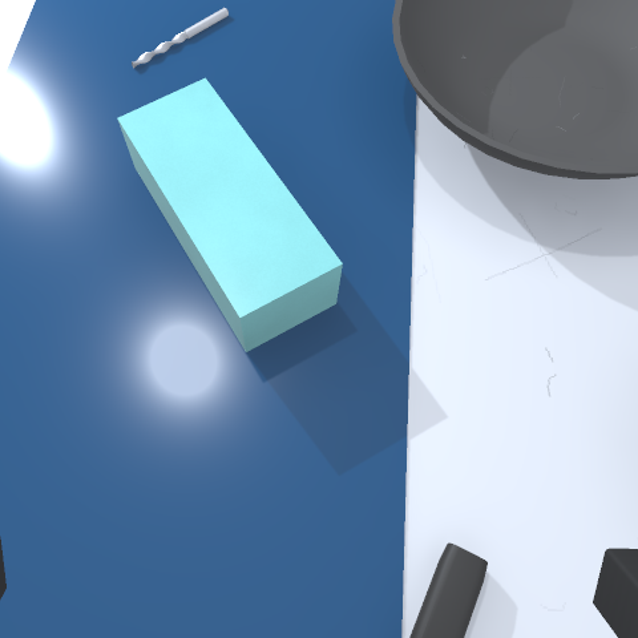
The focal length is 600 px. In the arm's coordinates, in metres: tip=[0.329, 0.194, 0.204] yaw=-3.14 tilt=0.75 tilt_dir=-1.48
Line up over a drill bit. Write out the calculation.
Drill bit: pixel (184, 36)
Spot straight below the gripper: (294, 584)
Error right in the picture ~ -0.054 m
Error up in the picture ~ 0.258 m
Picture right, in the arm's axes = (cos(yaw), sin(yaw)) = (cos(-3.14), sin(-3.14)) = (-1.000, -0.002)
Picture up, in the arm's axes = (-sin(yaw), cos(yaw)) = (0.002, -1.000)
Move = error right * picture right + error up * picture up = -0.054 * (-1.000, -0.002) + 0.258 * (0.002, -1.000) = (0.055, -0.258) m
Target = tip + move = (0.329, 0.194) + (0.055, -0.258) = (0.384, -0.064) m
Distance to move = sqrt(0.055**2 + (-0.258)**2) = 0.264 m
Lined up already (within 0.02 m)? 0.264 >= 0.02, so no
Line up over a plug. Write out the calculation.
Plug: pixel (451, 594)
Spot straight below the gripper: (294, 584)
Error right in the picture ~ 0.049 m
Error up in the picture ~ -0.002 m
Picture right, in the arm's axes = (cos(yaw), sin(yaw)) = (cos(-3.14), sin(-3.14)) = (-1.000, -0.002)
Picture up, in the arm's axes = (-sin(yaw), cos(yaw)) = (0.002, -1.000)
Move = error right * picture right + error up * picture up = 0.049 * (-1.000, -0.002) + (-0.002) * (0.002, -1.000) = (-0.049, 0.002) m
Target = tip + move = (0.329, 0.194) + (-0.049, 0.002) = (0.280, 0.196) m
Distance to move = sqrt((-0.049)**2 + 0.002**2) = 0.049 m
Lined up already (within 0.02 m)? 0.049 >= 0.02, so no
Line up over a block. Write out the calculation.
Block: pixel (231, 214)
Spot straight below the gripper: (294, 584)
Error right in the picture ~ -0.022 m
Error up in the picture ~ 0.126 m
Picture right, in the arm's axes = (cos(yaw), sin(yaw)) = (cos(-3.14), sin(-3.14)) = (-1.000, -0.002)
Picture up, in the arm's axes = (-sin(yaw), cos(yaw)) = (0.002, -1.000)
Move = error right * picture right + error up * picture up = -0.022 * (-1.000, -0.002) + 0.126 * (0.002, -1.000) = (0.022, -0.126) m
Target = tip + move = (0.329, 0.194) + (0.022, -0.126) = (0.351, 0.068) m
Distance to move = sqrt(0.022**2 + (-0.126)**2) = 0.128 m
Lined up already (within 0.02 m)? 0.128 >= 0.02, so no
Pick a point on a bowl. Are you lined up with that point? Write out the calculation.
Bowl: pixel (544, 80)
Spot straight below the gripper: (294, 584)
Error right in the picture ~ 0.118 m
Error up in the picture ~ 0.217 m
Picture right, in the arm's axes = (cos(yaw), sin(yaw)) = (cos(-3.14), sin(-3.14)) = (-1.000, -0.002)
Picture up, in the arm's axes = (-sin(yaw), cos(yaw)) = (0.002, -1.000)
Move = error right * picture right + error up * picture up = 0.118 * (-1.000, -0.002) + 0.217 * (0.002, -1.000) = (-0.118, -0.217) m
Target = tip + move = (0.329, 0.194) + (-0.118, -0.217) = (0.211, -0.023) m
Distance to move = sqrt((-0.118)**2 + (-0.217)**2) = 0.247 m
Lined up (within 0.02 m)? 0.247 >= 0.02, so no
